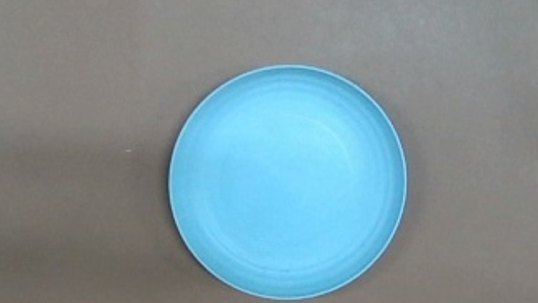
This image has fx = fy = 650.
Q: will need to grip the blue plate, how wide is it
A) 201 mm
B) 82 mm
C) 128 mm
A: A
